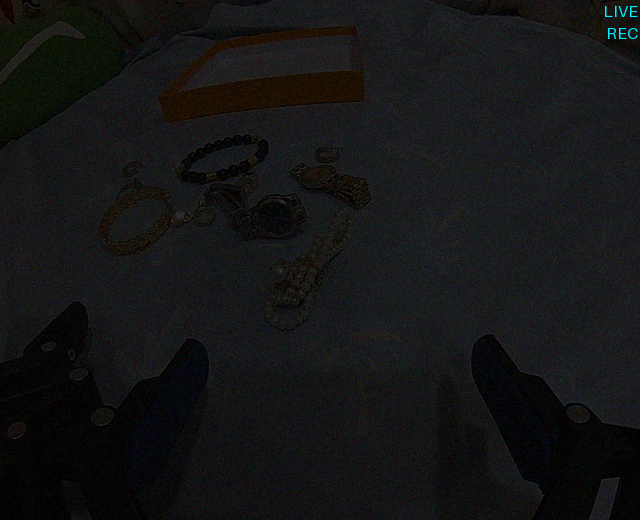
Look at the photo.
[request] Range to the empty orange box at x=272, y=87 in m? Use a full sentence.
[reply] Relative to the camera, the empty orange box at x=272, y=87 sits at a depth of 0.294 m.
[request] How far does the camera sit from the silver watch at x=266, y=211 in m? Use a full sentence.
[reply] The silver watch at x=266, y=211 has a depth from the camera of 0.182 m.
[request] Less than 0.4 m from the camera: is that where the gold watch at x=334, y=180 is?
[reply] yes
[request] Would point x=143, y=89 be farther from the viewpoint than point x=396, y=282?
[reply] yes
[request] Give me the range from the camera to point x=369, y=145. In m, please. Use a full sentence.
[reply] From the lens, point x=369, y=145 is about 0.249 m away.
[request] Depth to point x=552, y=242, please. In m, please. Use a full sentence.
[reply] The depth of point x=552, y=242 is 0.167 m.
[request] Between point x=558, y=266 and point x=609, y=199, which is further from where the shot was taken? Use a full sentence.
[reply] In terms of distance to the camera, between point x=609, y=199 and point x=558, y=266 the larger belongs to point x=609, y=199.
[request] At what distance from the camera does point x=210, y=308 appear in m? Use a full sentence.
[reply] The picture puts point x=210, y=308 at a depth of 0.163 m.
